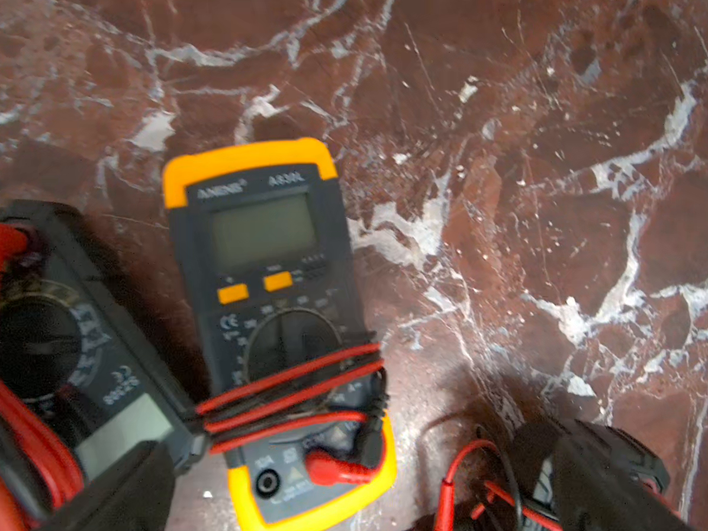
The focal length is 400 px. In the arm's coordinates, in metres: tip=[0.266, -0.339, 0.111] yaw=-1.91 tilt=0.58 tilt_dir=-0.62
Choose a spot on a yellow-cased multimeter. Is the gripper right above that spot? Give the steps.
Yellow-cased multimeter: at (282, 311)
Where the gripper would land: (333, 387)
Offset right in the picture: about -0.019 m
Offset up in the picture: about 0.028 m
Picture right, in the arm's axes = (cos(yaw), sin(yaw)) = (cos(-1.91), sin(-1.91)) = (-0.333, -0.943)
Picture up, in the arm's axes = (-sin(yaw), cos(yaw)) = (0.943, -0.333)
Move = offset right * picture right + offset up * picture up = -0.019 * (-0.333, -0.943) + 0.028 * (0.943, -0.333) = (0.033, 0.009) m
New position = tip + move = (0.266, -0.339) + (0.033, 0.009) = (0.299, -0.330) m
Length of the move = sqrt(0.033^2 + 0.009^2) = 0.034 m
Lined up (within 0.02 m)? 0.034 >= 0.02, so no
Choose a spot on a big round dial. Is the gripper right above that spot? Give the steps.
Big round dial: at (52, 336)
Where the gripper would land: (333, 387)
Offset right in the picture: about -0.104 m
Offset up in the picture: about 0.019 m
Picture right, in the arm's axes = (cos(yaw), sin(yaw)) = (cos(-1.91), sin(-1.91)) = (-0.333, -0.943)
Picture up, in the arm's axes = (-sin(yaw), cos(yaw)) = (0.943, -0.333)
Move = offset right * picture right + offset up * picture up = -0.104 * (-0.333, -0.943) + 0.019 * (0.943, -0.333) = (0.053, 0.092) m
New position = tip + move = (0.266, -0.339) + (0.053, 0.092) = (0.319, -0.247) m
Length of the move = sqrt(0.053^2 + 0.092^2) = 0.106 m
Lined up (within 0.02 m)? 0.106 >= 0.02, so no
